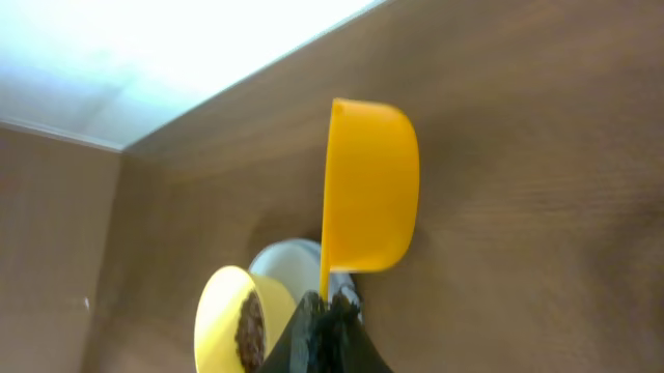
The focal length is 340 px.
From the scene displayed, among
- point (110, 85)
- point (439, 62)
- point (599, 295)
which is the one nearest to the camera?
point (599, 295)

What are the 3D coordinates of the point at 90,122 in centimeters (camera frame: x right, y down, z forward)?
(-54.4, -14.5, 76.1)

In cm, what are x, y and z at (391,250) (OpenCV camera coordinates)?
(2.0, 2.0, 10.5)

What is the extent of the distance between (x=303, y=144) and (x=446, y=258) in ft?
0.711

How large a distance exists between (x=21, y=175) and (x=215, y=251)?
0.641m

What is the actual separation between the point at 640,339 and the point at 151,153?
0.840 meters

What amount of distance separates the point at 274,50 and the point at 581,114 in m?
0.370

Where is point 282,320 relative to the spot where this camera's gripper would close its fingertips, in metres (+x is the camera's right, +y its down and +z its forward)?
(-0.036, 0.071, 0.170)

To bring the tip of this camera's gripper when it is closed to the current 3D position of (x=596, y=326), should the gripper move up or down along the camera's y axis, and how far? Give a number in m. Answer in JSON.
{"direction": "down", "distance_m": 0.044}

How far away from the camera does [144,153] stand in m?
0.808

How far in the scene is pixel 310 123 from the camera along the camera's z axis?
400 millimetres

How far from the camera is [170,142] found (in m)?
0.709

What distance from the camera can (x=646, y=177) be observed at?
18.6 cm

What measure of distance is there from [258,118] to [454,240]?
1.095 feet

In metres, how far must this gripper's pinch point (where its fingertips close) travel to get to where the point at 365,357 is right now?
0.036

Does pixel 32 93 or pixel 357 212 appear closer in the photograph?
pixel 357 212

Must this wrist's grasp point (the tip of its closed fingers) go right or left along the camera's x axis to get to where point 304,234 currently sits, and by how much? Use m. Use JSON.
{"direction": "left", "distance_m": 0.027}

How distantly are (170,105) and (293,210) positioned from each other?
1.386ft

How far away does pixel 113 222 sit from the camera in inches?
34.58

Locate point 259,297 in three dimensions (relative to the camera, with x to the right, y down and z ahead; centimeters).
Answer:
(-5.4, 8.7, 26.2)

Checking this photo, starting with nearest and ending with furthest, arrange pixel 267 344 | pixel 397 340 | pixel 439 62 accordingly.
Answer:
pixel 267 344 → pixel 397 340 → pixel 439 62

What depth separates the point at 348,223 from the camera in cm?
10.0

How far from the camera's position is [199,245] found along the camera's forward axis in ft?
1.731

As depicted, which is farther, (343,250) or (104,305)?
(104,305)

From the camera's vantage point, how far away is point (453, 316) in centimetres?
24.1

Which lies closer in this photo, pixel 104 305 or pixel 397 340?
pixel 397 340

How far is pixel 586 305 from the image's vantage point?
192mm
